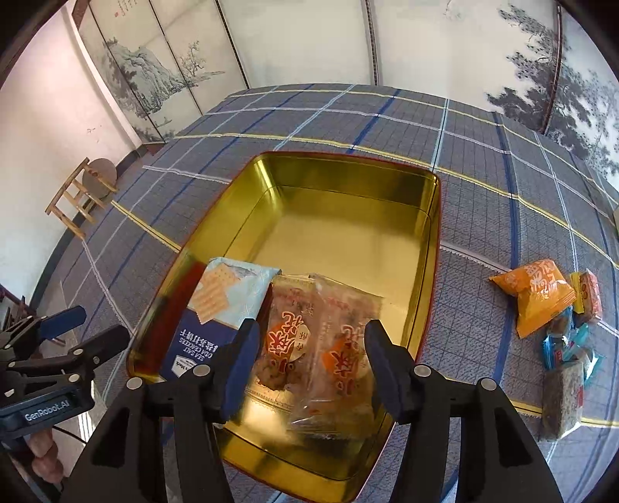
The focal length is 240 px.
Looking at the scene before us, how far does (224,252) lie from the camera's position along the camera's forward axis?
21.8 centimetres

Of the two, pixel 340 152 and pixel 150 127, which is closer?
pixel 340 152

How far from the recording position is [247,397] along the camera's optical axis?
0.145m

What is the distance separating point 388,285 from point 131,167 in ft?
10.364

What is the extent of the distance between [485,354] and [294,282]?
15.7 centimetres

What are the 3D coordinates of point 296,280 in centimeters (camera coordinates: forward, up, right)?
(17.5, -2.2, -0.9)

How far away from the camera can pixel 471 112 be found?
0.318 m

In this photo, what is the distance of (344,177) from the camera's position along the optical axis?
21.6 centimetres

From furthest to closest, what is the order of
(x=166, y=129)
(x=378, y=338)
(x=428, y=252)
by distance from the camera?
(x=166, y=129) > (x=428, y=252) > (x=378, y=338)

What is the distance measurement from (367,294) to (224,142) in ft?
1.179

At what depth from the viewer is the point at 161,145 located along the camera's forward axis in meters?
1.426

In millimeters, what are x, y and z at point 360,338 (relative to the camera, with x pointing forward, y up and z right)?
(135, -52, 31)

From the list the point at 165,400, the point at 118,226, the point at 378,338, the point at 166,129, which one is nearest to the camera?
the point at 165,400

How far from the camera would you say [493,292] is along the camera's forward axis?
5.95 inches

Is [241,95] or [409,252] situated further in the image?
[241,95]

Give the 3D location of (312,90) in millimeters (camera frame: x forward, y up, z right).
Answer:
(449, 363, 6)

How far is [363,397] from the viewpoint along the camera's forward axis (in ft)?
0.376

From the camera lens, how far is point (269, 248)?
0.217 metres

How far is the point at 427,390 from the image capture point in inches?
2.42

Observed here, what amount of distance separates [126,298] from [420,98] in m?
0.582

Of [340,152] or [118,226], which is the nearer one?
[340,152]

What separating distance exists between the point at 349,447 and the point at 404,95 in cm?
54.2

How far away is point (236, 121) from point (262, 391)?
0.472 metres
